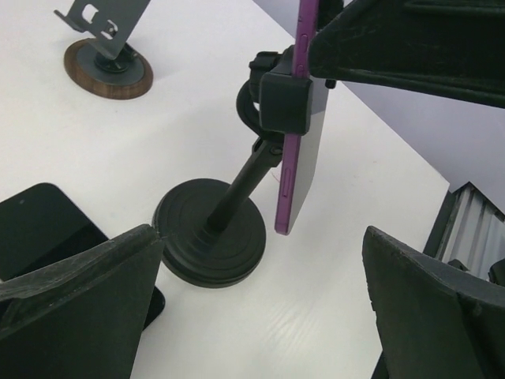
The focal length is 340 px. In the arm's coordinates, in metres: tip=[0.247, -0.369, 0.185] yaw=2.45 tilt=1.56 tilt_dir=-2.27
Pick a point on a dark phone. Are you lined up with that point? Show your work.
Dark phone: at (35, 229)
Going straight down, the gripper lands at: (171, 334)
Gap right in the image: about -0.119 m
Gap up in the image: about 0.060 m
Image right, in the arm's axes = (cos(yaw), sin(yaw)) = (cos(2.45), sin(2.45)) = (-0.770, 0.638)
Image up, in the arm's axes = (-sin(yaw), cos(yaw)) = (-0.638, -0.770)
Move = gap right * image right + gap up * image up = -0.119 * (-0.770, 0.638) + 0.060 * (-0.638, -0.770) = (0.053, -0.122) m
New position = tip + move = (0.247, -0.369) + (0.053, -0.122) = (0.300, -0.491) m
Length of the move = sqrt(0.053^2 + (-0.122)^2) = 0.133 m
Lined up (within 0.02 m)? 0.133 >= 0.02, so no
